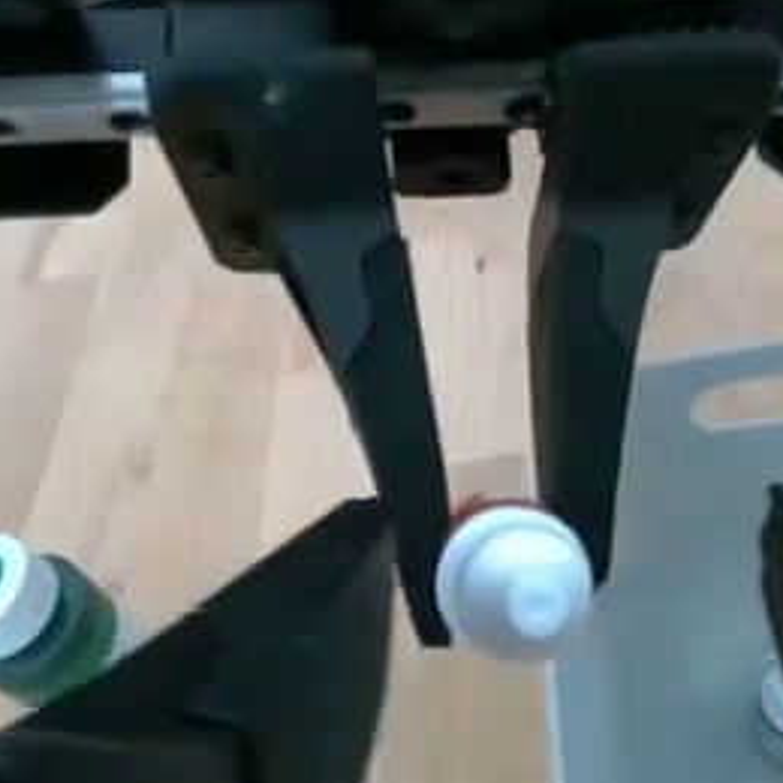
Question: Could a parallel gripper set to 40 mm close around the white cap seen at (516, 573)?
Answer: yep

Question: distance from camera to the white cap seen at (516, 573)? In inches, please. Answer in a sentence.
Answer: The white cap seen at (516, 573) is at a depth of 4.2 in.

